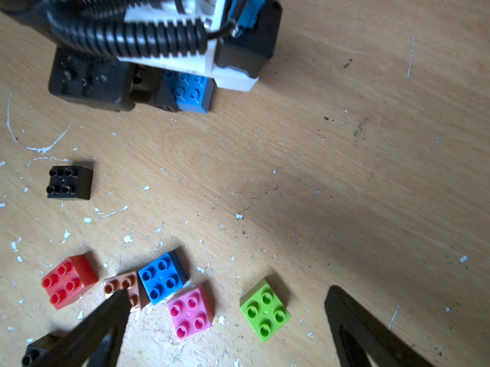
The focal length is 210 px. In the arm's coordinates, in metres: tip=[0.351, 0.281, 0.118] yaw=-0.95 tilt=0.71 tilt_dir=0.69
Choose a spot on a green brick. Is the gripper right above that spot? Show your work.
Green brick: at (266, 314)
Where the gripper would land: (229, 265)
Error right in the image ≈ 0.031 m
Error up in the image ≈ -0.033 m
Image right, in the arm's axes = (cos(yaw), sin(yaw)) = (cos(-0.95), sin(-0.95)) = (0.582, -0.813)
Image up, in the arm's axes = (-sin(yaw), cos(yaw)) = (0.813, 0.582)
Move = error right × image right + error up × image up = 0.031 × (0.582, -0.813) + (-0.033) × (0.813, 0.582) = (-0.009, -0.044) m
Goal = tip + move = (0.351, 0.281) + (-0.009, -0.044) = (0.342, 0.237) m
Length of the move = √((-0.009)² + (-0.044)²) = 0.045 m
Lined up (within 0.02 m)? 0.045 ≥ 0.02, so no
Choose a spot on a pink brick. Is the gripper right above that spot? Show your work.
Pink brick: at (191, 312)
Where the gripper would land: (229, 265)
Error right in the image ≈ -0.033 m
Error up in the image ≈ -0.034 m
Image right, in the arm's axes = (cos(yaw), sin(yaw)) = (cos(-0.95), sin(-0.95)) = (0.582, -0.813)
Image up, in the arm's axes = (-sin(yaw), cos(yaw)) = (0.813, 0.582)
Move = error right × image right + error up × image up = -0.033 × (0.582, -0.813) + (-0.034) × (0.813, 0.582) = (-0.047, 0.007) m
Goal = tip + move = (0.351, 0.281) + (-0.047, 0.007) = (0.304, 0.288) m
Length of the move = √((-0.047)² + 0.007²) = 0.048 m
Lined up (within 0.02 m)? 0.048 ≥ 0.02, so no
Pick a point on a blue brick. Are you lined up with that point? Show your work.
Blue brick: at (162, 276)
Where the gripper would land: (229, 265)
Error right in the image ≈ -0.060 m
Error up in the image ≈ -0.006 m
Image right, in the arm's axes = (cos(yaw), sin(yaw)) = (cos(-0.95), sin(-0.95)) = (0.582, -0.813)
Image up, in the arm's axes = (-sin(yaw), cos(yaw)) = (0.813, 0.582)
Move = error right × image right + error up × image up = -0.060 × (0.582, -0.813) + (-0.006) × (0.813, 0.582) = (-0.040, 0.045) m
Goal = tip + move = (0.351, 0.281) + (-0.040, 0.045) = (0.311, 0.326) m
Length of the move = √((-0.040)² + 0.045²) = 0.060 m
Lined up (within 0.02 m)? 0.060 ≥ 0.02, so no
